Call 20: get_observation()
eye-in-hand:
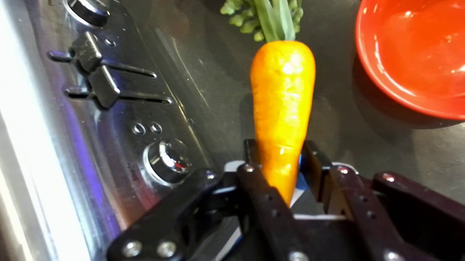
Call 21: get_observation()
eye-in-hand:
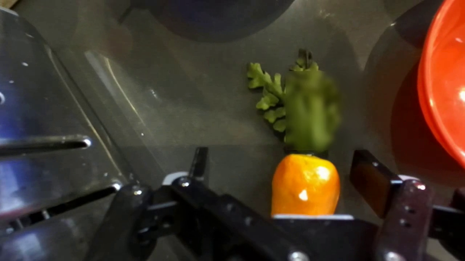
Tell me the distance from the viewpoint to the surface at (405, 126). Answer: about 17.6 centimetres
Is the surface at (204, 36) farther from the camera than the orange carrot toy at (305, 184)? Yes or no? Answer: yes
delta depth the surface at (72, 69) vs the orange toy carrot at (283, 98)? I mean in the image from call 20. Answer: about 4.2 centimetres
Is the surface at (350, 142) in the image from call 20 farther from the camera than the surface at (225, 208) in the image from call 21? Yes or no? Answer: yes
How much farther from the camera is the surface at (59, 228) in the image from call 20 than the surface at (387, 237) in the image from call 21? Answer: 6.4 centimetres
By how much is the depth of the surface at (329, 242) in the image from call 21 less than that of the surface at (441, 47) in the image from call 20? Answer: 13.8 centimetres
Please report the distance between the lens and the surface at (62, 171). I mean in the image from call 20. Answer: about 15.4 centimetres
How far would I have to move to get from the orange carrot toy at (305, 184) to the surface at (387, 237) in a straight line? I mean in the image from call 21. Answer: about 7.5 centimetres
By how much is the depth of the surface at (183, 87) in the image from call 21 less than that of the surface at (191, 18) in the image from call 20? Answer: 11.6 centimetres
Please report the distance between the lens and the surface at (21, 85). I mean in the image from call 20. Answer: about 16.4 centimetres
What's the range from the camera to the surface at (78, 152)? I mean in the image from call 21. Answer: about 15.6 centimetres
